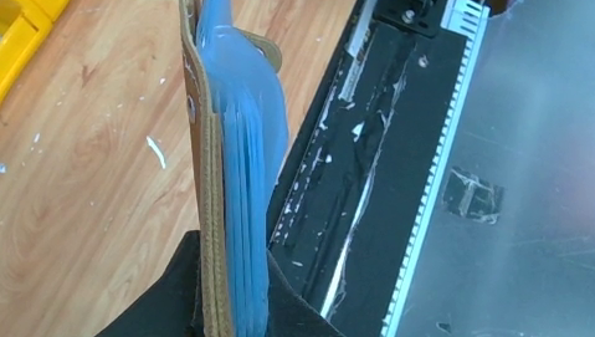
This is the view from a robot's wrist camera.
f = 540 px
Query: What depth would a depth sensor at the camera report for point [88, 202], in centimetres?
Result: 44.5
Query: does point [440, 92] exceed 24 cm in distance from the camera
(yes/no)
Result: yes
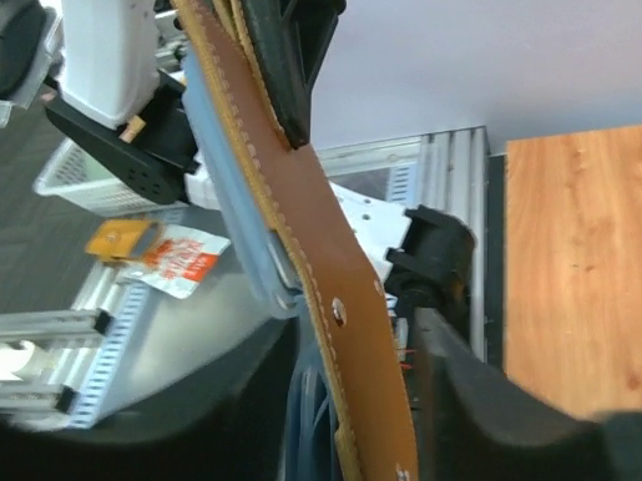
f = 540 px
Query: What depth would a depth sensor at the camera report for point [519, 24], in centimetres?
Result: 60.6
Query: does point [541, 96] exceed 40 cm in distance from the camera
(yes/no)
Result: yes
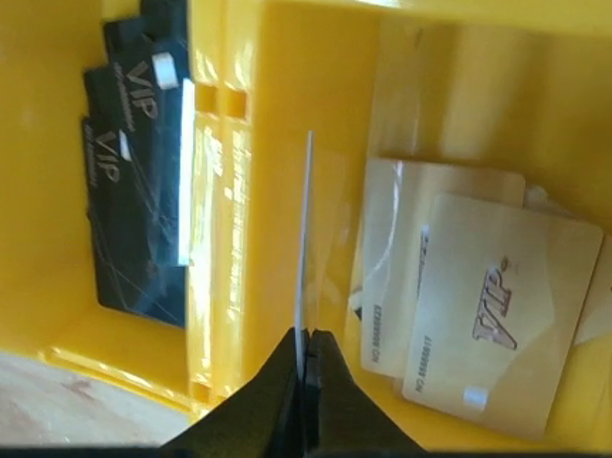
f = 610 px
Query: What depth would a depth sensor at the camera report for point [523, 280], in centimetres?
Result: 19.9
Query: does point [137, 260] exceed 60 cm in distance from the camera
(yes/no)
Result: no
